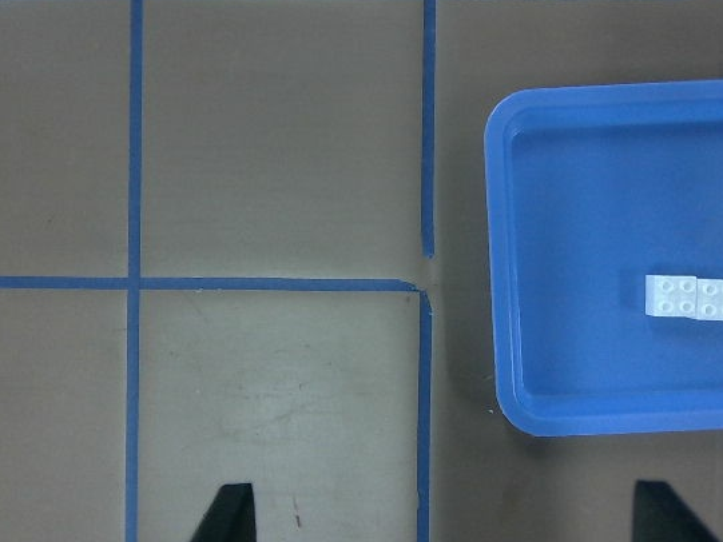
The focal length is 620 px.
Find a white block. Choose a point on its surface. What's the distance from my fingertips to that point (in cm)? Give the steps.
Where the fingertips would meet: at (447, 488), depth: about 16.0 cm
White block: at (718, 303), depth: about 48.0 cm
Forward = object depth - fingertip depth = 48.0 - 16.0 = 32.0 cm
Right of the fingertips: about 23.5 cm
Down from the fingertips: about -2.9 cm
Total distance = sqrt(forward^2 + right^2 + down^2) = sqrt(32.0^2 + 23.5^2 + (-2.9)^2) = 39.8 cm
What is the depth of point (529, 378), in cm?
50.4
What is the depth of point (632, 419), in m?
0.47
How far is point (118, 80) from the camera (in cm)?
51.2
